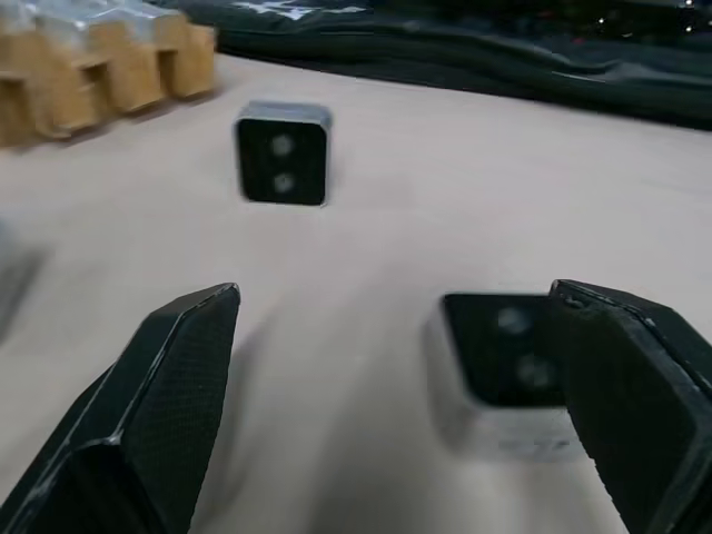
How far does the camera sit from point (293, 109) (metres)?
0.194

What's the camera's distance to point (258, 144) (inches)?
7.5

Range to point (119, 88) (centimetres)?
24.8

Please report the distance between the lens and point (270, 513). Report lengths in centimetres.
9.7

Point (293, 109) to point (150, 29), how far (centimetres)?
15.3

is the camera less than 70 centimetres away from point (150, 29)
yes

